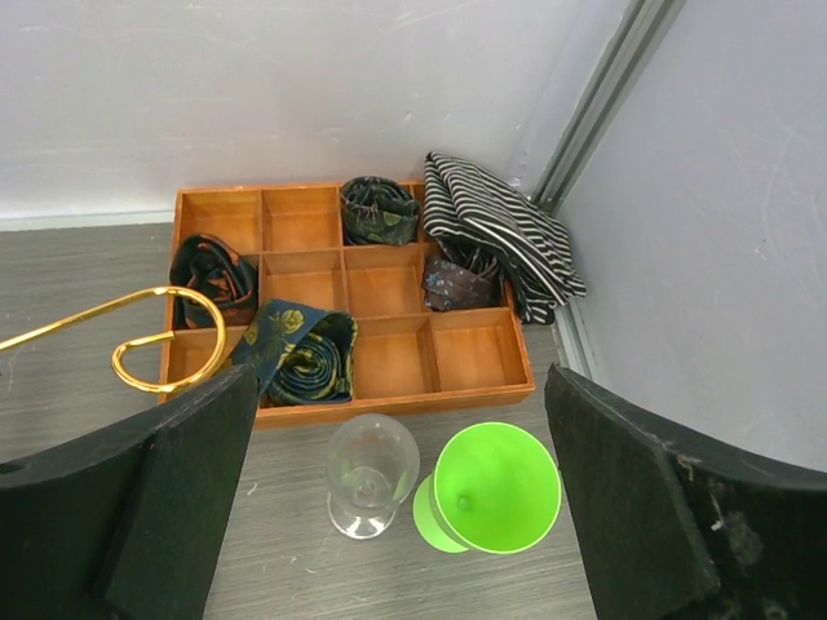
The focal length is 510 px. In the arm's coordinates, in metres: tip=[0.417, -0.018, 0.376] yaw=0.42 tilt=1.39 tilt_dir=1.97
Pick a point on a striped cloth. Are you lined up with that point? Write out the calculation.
Striped cloth: pixel (474, 212)
Going straight down, the gripper lands at: (370, 491)
Error right in the picture ≈ 0.092 m
Error up in the picture ≈ 0.265 m
Picture right, in the arm's axes = (cos(yaw), sin(yaw)) = (cos(0.42), sin(0.42)) = (0.913, 0.408)
Picture up, in the arm's axes = (-sin(yaw), cos(yaw)) = (-0.408, 0.913)
Move = error right × picture right + error up × picture up = 0.092 × (0.913, 0.408) + 0.265 × (-0.408, 0.913) = (-0.024, 0.279) m
Goal = tip + move = (0.417, -0.018) + (-0.024, 0.279) = (0.393, 0.261) m
Length of the move = √((-0.024)² + 0.279²) = 0.280 m
Lined up (within 0.02 m)? 0.280 ≥ 0.02, so no
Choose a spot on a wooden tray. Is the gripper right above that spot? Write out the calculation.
Wooden tray: pixel (423, 361)
Going straight down, the gripper lands at: (370, 491)
Error right in the picture ≈ 0.057 m
Error up in the picture ≈ 0.162 m
Picture right, in the arm's axes = (cos(yaw), sin(yaw)) = (cos(0.42), sin(0.42)) = (0.913, 0.408)
Picture up, in the arm's axes = (-sin(yaw), cos(yaw)) = (-0.408, 0.913)
Move = error right × picture right + error up × picture up = 0.057 × (0.913, 0.408) + 0.162 × (-0.408, 0.913) = (-0.014, 0.171) m
Goal = tip + move = (0.417, -0.018) + (-0.014, 0.171) = (0.403, 0.153) m
Length of the move = √((-0.014)² + 0.171²) = 0.172 m
Lined up (within 0.02 m)? 0.172 ≥ 0.02, so no
